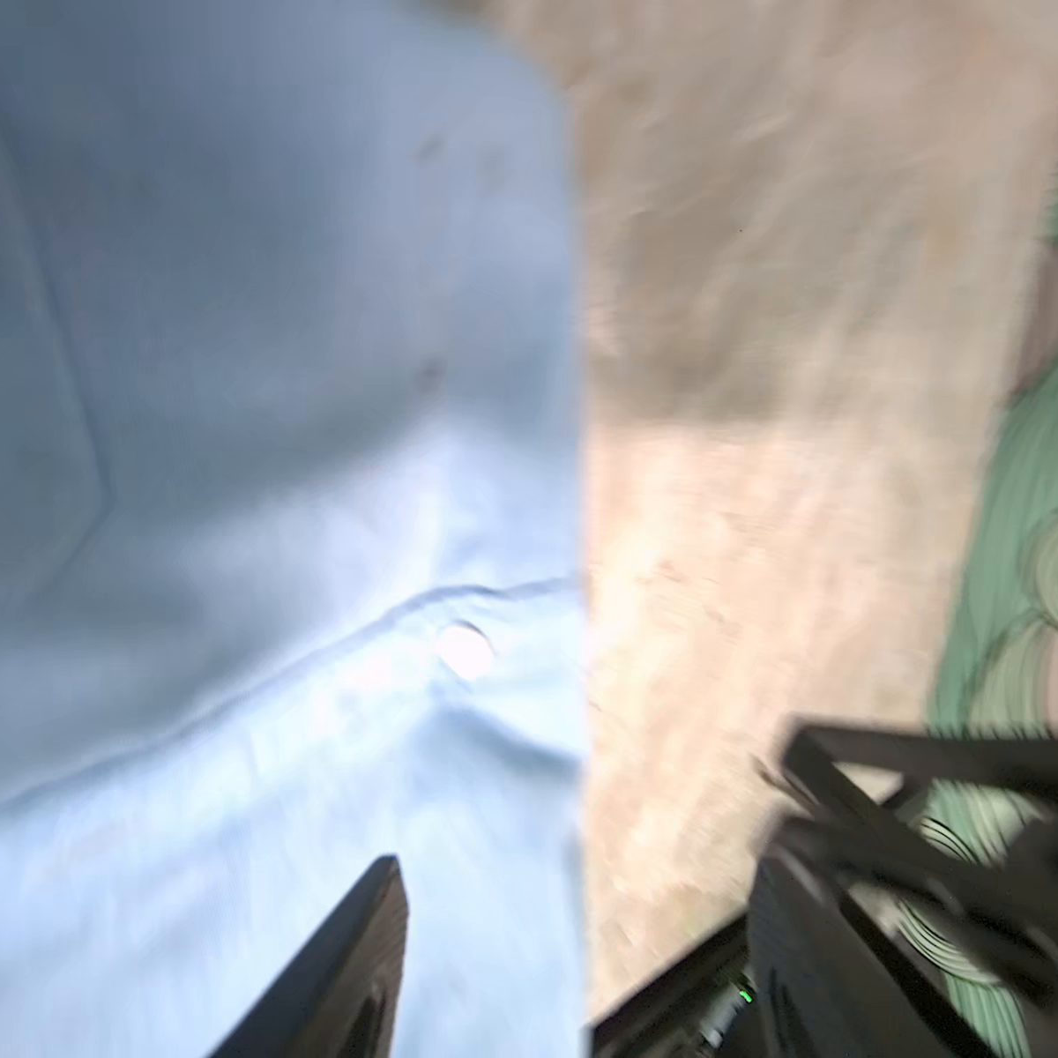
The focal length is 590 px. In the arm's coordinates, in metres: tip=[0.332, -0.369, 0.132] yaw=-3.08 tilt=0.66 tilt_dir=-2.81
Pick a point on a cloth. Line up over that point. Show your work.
Cloth: pixel (27, 218)
Going straight down, the gripper lands at: (411, 702)
Gap right in the picture ≈ -0.050 m
Gap up in the picture ≈ 0.093 m
Picture right, in the arm's axes = (cos(yaw), sin(yaw)) = (cos(-3.08), sin(-3.08)) = (-0.998, -0.062)
Picture up, in the arm's axes = (-sin(yaw), cos(yaw)) = (0.062, -0.998)
Move = gap right * picture right + gap up * picture up = -0.050 * (-0.998, -0.062) + 0.093 * (0.062, -0.998) = (0.056, -0.090) m
Target = tip + move = (0.332, -0.369) + (0.056, -0.090) = (0.388, -0.459) m
Distance to move = sqrt(0.056^2 + (-0.090)^2) = 0.106 m
Already lined up (within 0.02 m)? 0.106 >= 0.02, so no
